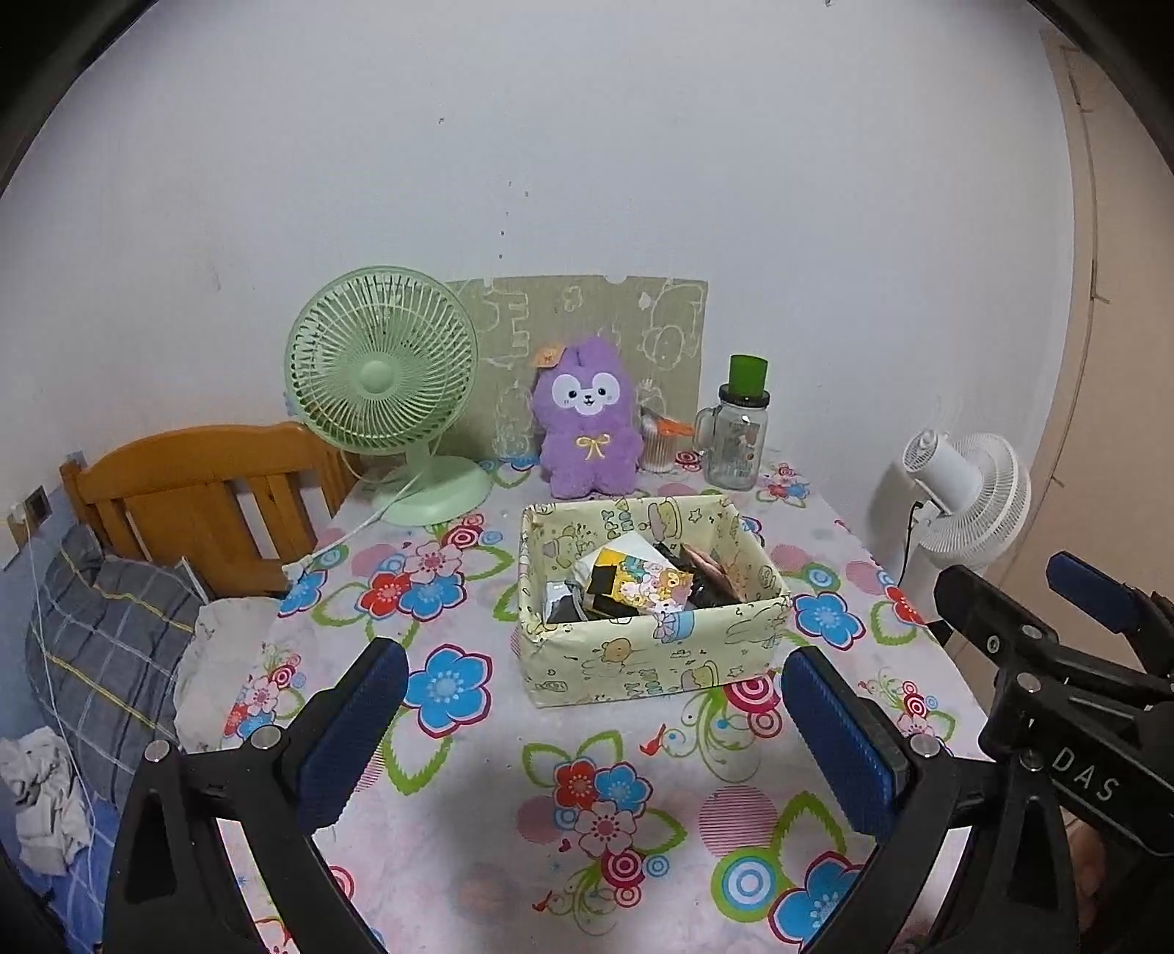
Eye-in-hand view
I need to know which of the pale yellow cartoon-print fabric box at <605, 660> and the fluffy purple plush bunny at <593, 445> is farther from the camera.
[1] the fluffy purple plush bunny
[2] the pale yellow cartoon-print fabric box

1

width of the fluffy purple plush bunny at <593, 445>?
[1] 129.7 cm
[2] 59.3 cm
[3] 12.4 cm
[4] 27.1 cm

3

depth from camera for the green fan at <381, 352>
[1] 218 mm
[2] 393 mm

2

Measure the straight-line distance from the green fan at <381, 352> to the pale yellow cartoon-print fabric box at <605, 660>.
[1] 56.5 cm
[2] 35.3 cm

2

